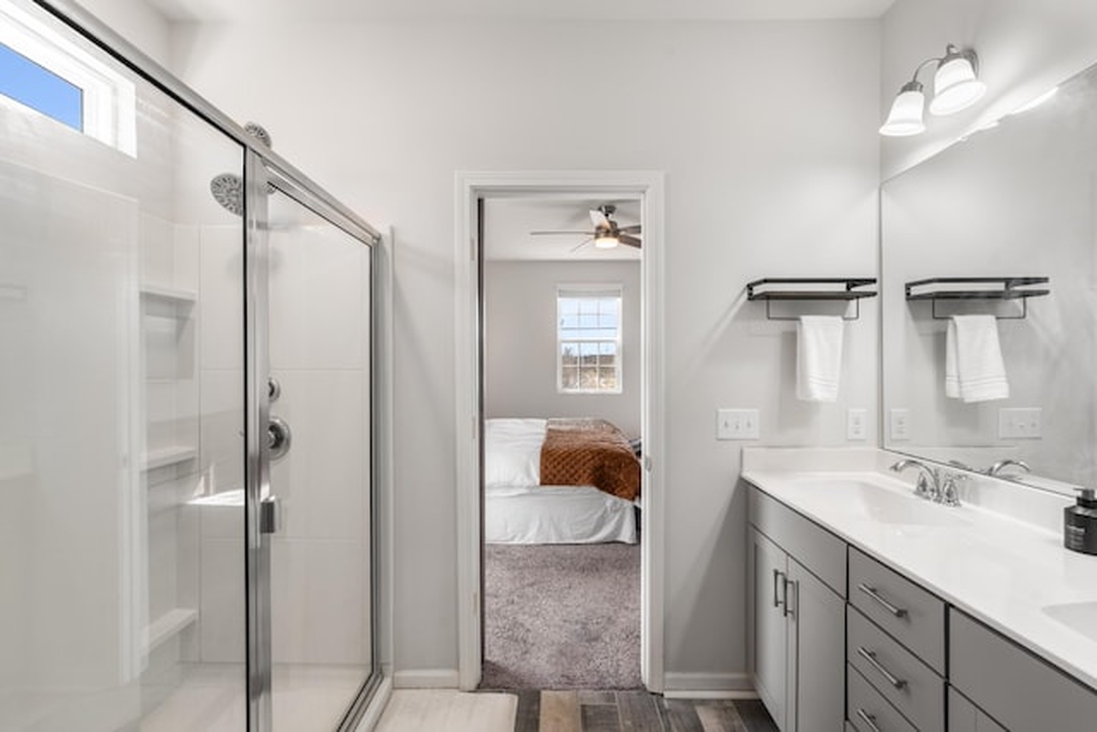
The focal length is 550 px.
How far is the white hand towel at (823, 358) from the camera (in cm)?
210.7
